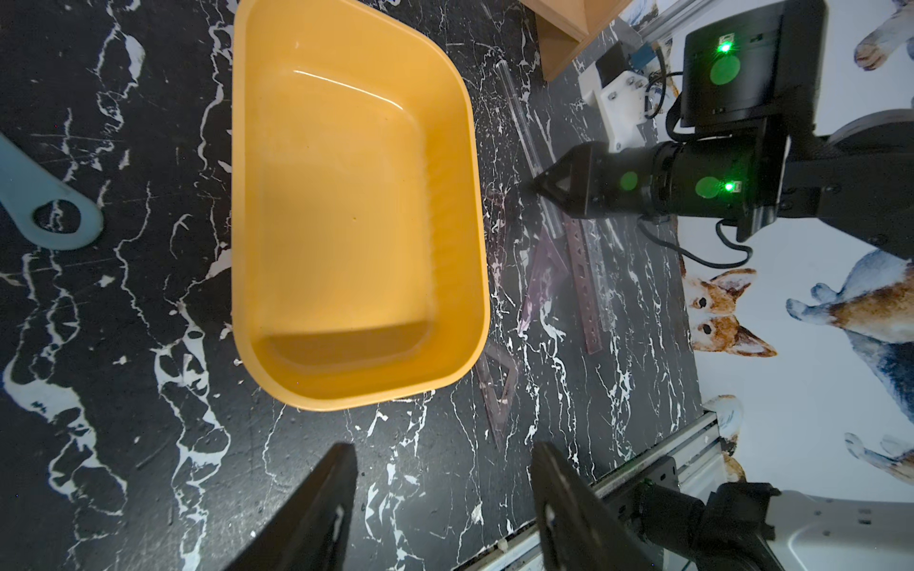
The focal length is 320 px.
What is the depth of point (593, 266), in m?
0.439
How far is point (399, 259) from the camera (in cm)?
27.3
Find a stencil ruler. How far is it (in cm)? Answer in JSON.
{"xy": [583, 276], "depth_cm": 42.3}
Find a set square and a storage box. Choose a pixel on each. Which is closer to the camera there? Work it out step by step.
Set square: pixel (496, 390), depth: about 31.8 cm
Storage box: pixel (346, 198), depth: about 25.4 cm
Depths: 25.4 < 31.8
Closer to the camera: storage box
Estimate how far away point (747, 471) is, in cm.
56.3
